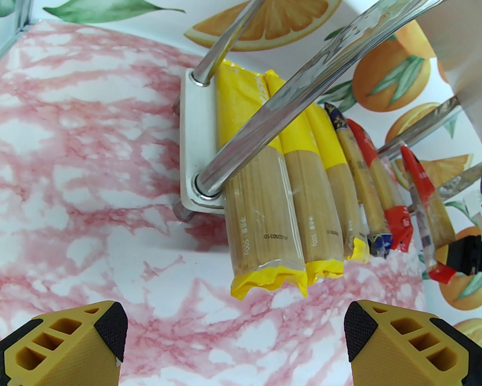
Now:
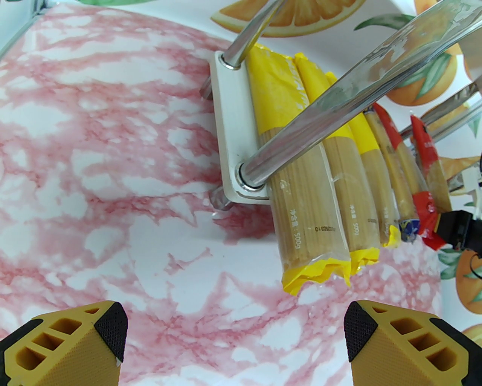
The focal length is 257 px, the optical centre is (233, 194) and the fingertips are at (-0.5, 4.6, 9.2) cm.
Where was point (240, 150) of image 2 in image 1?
[198, 162]
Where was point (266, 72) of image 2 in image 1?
[231, 88]
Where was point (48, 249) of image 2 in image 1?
[34, 258]
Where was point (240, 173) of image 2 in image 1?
[196, 183]
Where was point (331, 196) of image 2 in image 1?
[285, 206]
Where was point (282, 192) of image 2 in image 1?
[235, 201]
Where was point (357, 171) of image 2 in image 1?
[319, 183]
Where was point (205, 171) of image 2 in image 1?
[176, 183]
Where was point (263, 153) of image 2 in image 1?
[215, 161]
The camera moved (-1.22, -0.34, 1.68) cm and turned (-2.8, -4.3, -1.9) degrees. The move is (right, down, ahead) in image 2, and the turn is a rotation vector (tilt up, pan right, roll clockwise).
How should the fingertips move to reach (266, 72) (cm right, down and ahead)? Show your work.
In image 1: (231, 88)
Lens distortion: too large to triangulate
Depth by eye ≈ 27.0 cm
Right of the camera ≈ 3.7 cm
Down from the camera ≈ -14.2 cm
From the fingertips = (right, down, depth) - fingertips = (3.7, -14.2, 27.0) - (-0.5, 4.6, 9.2) = (4.2, -18.8, 17.8) cm
Would the fingertips close on that exact spot? no
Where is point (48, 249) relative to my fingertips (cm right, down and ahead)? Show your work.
In image 1: (34, 258)
Lens distortion: too large to triangulate
Depth by eye ≈ 17.6 cm
Right of the camera ≈ -16.6 cm
Down from the camera ≈ 4.9 cm
From the fingertips = (right, down, depth) - fingertips = (-16.6, 4.9, 17.6) - (-0.5, 4.6, 9.2) = (-16.1, 0.3, 8.4) cm
Would the fingertips close on that exact spot? no
